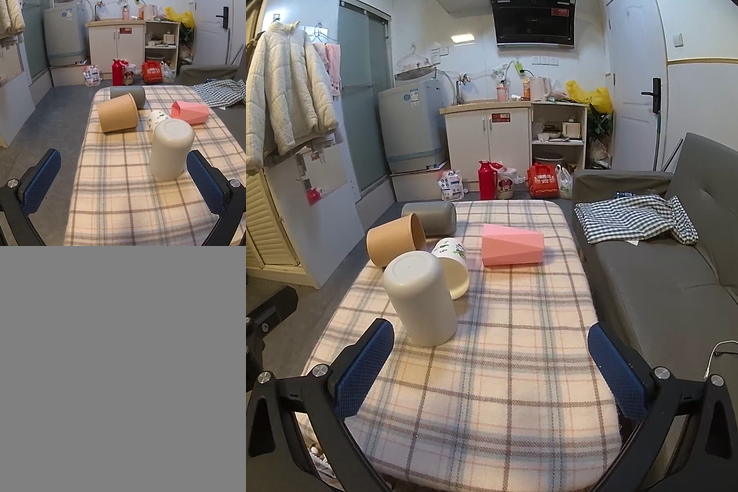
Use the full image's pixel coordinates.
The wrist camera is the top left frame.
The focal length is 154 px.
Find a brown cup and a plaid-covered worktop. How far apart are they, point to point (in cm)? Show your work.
Brown cup: pixel (117, 113), depth ≈ 35.4 cm
Plaid-covered worktop: pixel (129, 198), depth ≈ 23.4 cm
Difference across the image ≈ 14.6 cm
Depth difference = 35.4 − 23.4 = 12.0 cm
Distance = √(difference across the image² + depth difference²) = √(14.6² + 12.0²) = 18.9 cm
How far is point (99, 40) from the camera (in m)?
1.853
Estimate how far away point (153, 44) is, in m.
2.014
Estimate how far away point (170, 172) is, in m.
0.251
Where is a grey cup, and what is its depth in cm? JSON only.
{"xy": [138, 95], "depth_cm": 44.9}
